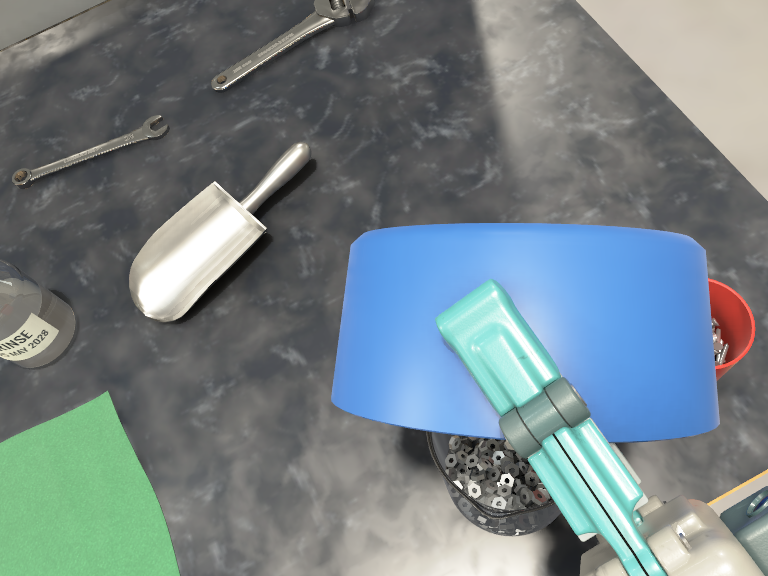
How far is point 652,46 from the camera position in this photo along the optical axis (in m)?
1.74

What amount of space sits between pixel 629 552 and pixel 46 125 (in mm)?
765

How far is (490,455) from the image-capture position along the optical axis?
1.690 ft

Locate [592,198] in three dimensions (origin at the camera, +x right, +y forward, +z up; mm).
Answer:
(189, 623, 81)

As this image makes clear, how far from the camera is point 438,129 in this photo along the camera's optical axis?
682mm

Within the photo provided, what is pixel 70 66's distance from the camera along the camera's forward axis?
80.0 cm

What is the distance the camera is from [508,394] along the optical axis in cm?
22.2

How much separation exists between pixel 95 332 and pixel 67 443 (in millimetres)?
103

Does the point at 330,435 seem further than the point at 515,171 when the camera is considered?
No

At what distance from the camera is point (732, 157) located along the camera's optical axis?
5.145 feet

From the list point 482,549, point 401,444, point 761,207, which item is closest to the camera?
point 482,549

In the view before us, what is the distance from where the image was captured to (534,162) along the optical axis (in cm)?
64.9

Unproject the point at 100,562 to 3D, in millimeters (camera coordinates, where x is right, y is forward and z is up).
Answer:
(-225, 547, -218)

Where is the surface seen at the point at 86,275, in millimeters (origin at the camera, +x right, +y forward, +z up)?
(-289, 670, 12)

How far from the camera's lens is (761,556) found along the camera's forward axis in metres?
0.20

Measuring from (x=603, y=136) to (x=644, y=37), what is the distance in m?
1.29

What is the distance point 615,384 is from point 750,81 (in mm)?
1705

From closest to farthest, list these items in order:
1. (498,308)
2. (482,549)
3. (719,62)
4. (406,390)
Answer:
(498,308)
(406,390)
(482,549)
(719,62)

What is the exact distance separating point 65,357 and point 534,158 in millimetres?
474

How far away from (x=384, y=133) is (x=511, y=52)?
0.522 feet

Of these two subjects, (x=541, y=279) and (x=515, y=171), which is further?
(x=515, y=171)

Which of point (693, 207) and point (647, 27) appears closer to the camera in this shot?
point (693, 207)

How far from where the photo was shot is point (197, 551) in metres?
0.54
